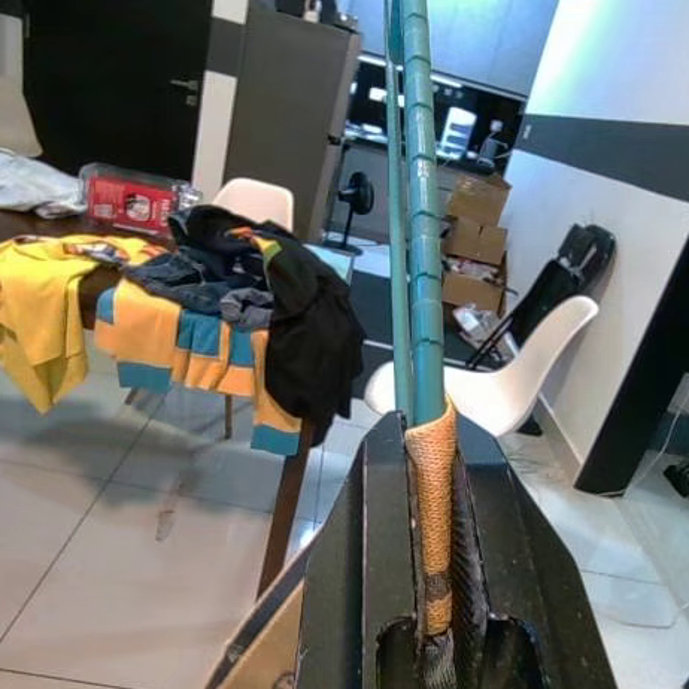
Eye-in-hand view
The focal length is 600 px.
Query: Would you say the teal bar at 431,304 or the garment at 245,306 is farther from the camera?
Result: garment
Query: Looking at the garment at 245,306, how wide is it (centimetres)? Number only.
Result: 8.1
